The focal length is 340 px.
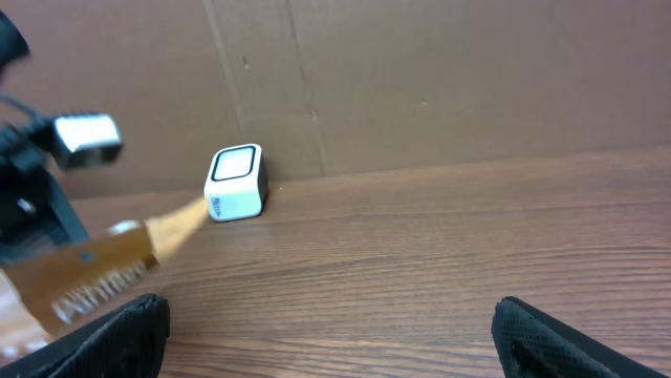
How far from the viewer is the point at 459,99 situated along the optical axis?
0.564 m

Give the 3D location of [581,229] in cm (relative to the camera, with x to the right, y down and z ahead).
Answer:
(28.8, 4.8, 39.0)

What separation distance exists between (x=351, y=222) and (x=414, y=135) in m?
0.215

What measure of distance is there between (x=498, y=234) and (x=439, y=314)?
0.148 metres

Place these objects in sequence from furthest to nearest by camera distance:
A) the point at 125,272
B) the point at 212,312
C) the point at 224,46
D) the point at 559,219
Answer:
the point at 224,46, the point at 559,219, the point at 212,312, the point at 125,272

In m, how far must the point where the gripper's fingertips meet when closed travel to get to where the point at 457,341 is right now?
0.242

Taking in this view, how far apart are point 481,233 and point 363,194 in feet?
0.673

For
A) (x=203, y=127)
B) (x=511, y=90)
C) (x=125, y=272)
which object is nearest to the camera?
(x=125, y=272)

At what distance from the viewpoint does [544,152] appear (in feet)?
1.895

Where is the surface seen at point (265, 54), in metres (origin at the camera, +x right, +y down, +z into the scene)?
(-0.115, -0.230, 0.586)

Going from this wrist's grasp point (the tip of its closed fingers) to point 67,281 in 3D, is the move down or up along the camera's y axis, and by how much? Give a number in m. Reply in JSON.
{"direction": "down", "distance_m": 0.026}

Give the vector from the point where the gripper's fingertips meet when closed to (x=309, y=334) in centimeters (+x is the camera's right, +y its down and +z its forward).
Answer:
(-2.2, 10.6, 23.0)

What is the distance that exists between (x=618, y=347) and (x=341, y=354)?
217 millimetres

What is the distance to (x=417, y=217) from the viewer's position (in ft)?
1.555

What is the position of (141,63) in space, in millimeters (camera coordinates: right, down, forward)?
(-362, -234, 637)

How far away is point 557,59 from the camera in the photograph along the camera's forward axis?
20.14 inches

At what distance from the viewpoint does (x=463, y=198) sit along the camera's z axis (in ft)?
1.626

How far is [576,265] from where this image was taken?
34.2 centimetres

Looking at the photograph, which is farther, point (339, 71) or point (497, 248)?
point (339, 71)

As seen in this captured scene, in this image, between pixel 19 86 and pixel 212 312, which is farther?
pixel 19 86

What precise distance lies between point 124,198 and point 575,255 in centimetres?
82.7

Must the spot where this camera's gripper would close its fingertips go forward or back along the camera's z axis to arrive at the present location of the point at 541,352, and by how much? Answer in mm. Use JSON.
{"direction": "back", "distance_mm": 21}

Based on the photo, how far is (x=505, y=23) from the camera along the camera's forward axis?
19.80 inches

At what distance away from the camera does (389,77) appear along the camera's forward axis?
56.8 cm

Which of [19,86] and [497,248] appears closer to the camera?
[497,248]

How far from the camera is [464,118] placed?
0.575 m

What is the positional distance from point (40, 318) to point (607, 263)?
18.62 inches
